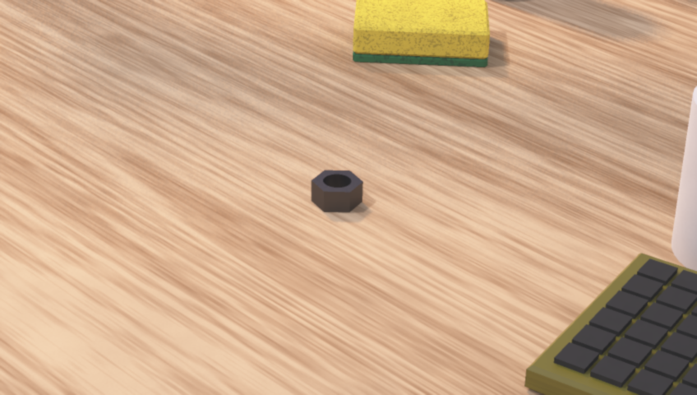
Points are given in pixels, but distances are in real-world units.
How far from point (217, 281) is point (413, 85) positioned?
0.273 metres

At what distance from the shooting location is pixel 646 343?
77.0 cm

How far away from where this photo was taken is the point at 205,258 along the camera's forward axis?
2.815ft

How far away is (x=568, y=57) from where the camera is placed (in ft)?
3.620

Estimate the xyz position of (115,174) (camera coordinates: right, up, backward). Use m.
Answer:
(-0.137, 0.014, -0.938)

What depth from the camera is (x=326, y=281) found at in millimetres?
842

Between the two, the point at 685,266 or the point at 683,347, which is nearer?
the point at 683,347

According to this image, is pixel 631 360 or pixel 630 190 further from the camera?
pixel 630 190

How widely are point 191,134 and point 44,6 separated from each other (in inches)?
9.17

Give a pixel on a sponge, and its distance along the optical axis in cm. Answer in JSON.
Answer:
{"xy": [422, 32], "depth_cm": 107.3}

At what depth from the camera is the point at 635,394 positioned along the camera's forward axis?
737 millimetres

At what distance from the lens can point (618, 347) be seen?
765mm

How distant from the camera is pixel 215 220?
894 mm

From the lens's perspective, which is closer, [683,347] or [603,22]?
[683,347]

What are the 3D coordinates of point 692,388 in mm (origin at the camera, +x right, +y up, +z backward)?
(159, -88, -737)

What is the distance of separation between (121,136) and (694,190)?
35.2cm

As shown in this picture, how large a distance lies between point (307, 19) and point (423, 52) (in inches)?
4.35

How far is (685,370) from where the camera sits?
75.4 centimetres
